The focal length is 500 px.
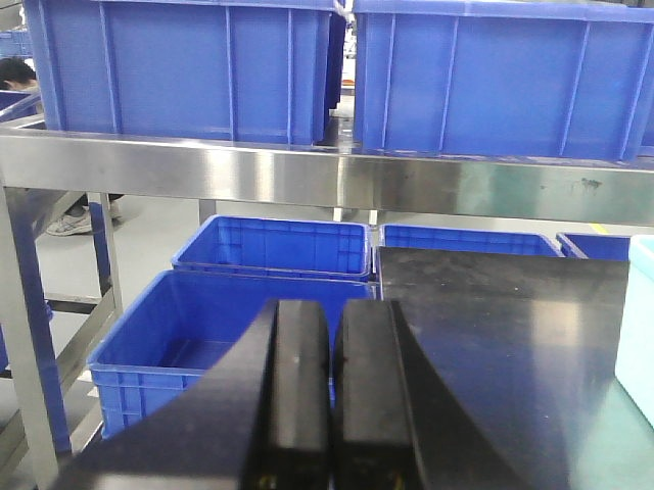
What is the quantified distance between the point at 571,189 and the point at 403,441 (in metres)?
0.505

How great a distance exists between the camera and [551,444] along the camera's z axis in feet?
1.064

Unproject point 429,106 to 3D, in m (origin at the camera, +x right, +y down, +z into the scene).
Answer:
(0.126, -0.129, 0.563)

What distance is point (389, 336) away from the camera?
0.330 ft

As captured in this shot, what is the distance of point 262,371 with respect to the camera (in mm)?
87

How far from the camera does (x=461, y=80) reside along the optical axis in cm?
55.2

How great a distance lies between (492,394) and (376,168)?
0.805ft

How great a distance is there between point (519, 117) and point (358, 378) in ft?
1.773

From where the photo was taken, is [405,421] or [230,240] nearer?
[405,421]

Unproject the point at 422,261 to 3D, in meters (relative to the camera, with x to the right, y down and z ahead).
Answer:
(0.125, 0.047, 0.591)

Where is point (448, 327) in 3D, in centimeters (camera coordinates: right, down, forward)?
(11.8, 9.4, 45.3)

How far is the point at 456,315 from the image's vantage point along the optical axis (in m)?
0.471

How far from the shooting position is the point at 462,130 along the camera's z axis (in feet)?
1.869

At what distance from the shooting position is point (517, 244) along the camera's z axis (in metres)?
1.318

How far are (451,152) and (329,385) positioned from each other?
0.514 meters

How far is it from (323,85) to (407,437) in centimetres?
54.2

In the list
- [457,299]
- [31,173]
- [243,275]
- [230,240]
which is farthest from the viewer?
[230,240]

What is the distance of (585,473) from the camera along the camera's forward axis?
30.3cm

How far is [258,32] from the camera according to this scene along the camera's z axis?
1.771 feet

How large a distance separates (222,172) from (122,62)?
16.5cm

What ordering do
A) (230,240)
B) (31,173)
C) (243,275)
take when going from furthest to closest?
(230,240)
(243,275)
(31,173)

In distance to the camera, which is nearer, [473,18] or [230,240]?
[473,18]

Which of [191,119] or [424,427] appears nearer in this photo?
[424,427]
